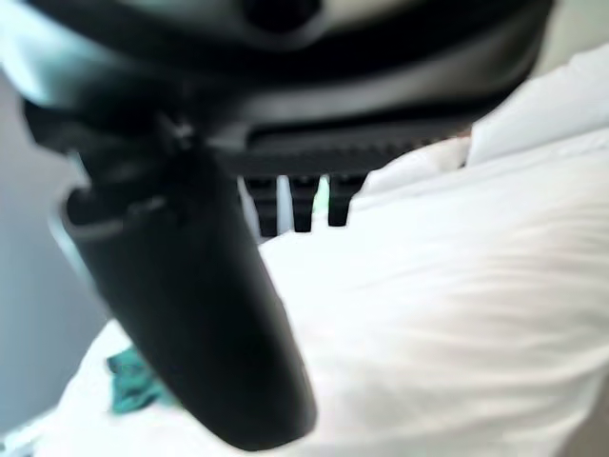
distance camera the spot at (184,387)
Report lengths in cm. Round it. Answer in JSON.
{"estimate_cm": 7}
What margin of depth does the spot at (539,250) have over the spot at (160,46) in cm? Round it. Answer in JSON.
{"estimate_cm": 31}
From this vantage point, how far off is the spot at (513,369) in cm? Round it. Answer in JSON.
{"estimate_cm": 24}
